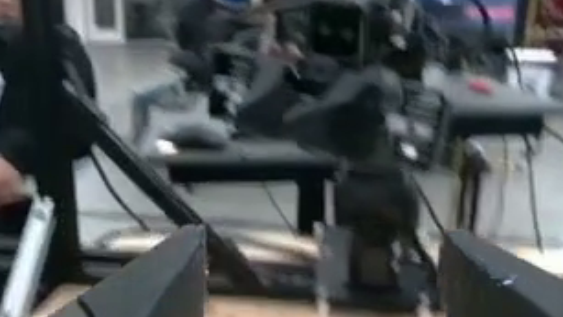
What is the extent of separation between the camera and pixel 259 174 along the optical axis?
1.027 metres

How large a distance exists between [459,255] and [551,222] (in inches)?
136.67

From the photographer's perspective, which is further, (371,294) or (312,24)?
(371,294)

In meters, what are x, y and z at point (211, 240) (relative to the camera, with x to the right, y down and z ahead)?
(-0.077, 0.091, 0.659)

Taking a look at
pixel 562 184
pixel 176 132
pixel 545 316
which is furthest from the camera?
pixel 562 184

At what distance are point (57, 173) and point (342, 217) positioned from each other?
316 millimetres

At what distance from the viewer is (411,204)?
62.2cm

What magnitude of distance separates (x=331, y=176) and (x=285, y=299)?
0.411 m

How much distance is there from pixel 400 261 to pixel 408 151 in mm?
303

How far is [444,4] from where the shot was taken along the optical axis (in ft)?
3.496

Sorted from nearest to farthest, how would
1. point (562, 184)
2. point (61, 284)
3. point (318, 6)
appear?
point (318, 6) → point (61, 284) → point (562, 184)

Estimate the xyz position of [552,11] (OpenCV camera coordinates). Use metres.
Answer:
(2.250, -1.220, 4.971)

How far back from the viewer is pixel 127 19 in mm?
4298

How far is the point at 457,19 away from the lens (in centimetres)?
101.5

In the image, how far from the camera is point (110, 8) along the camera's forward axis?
428.8 cm

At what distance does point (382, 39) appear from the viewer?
1.422 ft

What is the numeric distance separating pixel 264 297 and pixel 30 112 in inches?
12.88

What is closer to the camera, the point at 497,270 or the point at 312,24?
the point at 497,270

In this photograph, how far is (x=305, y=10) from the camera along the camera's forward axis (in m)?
0.433

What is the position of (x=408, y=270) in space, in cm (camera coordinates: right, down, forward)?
(14.2, 12.6, 67.9)

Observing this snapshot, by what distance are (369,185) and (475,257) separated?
0.525 m

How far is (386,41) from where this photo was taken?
0.440 m

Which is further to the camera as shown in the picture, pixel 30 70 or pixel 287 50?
pixel 30 70
